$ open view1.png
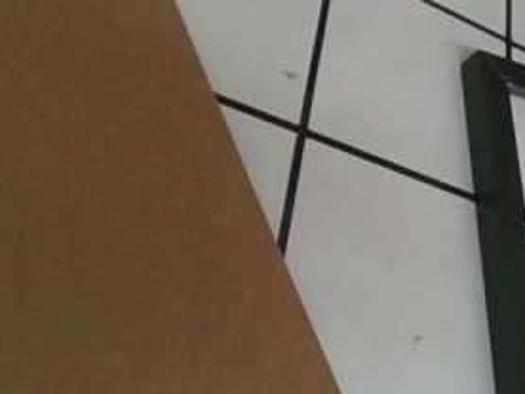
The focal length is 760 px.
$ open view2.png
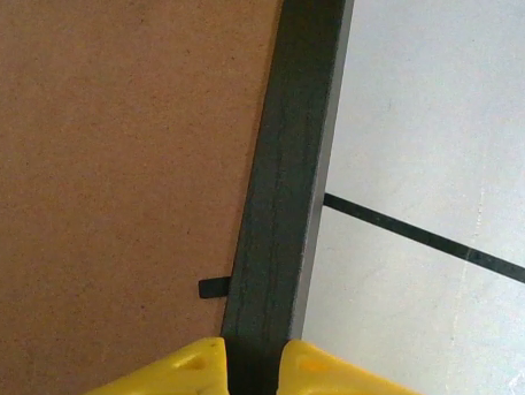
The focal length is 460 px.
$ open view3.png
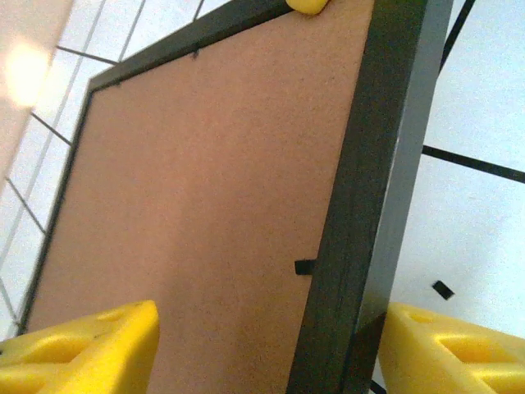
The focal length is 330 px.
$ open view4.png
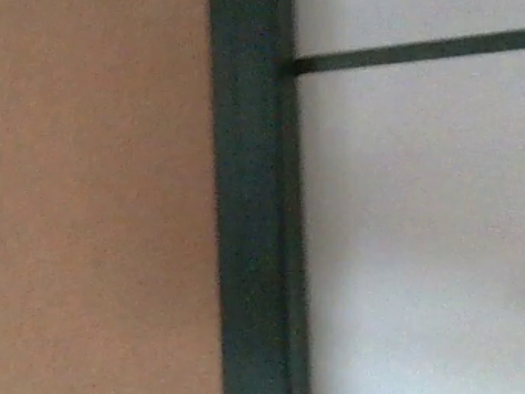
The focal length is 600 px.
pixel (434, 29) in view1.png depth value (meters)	0.347
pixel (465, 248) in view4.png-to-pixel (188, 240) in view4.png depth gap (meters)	0.022
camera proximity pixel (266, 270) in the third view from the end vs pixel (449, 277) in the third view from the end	pixel (266, 270) in the third view from the end
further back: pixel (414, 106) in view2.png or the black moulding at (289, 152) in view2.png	pixel (414, 106) in view2.png
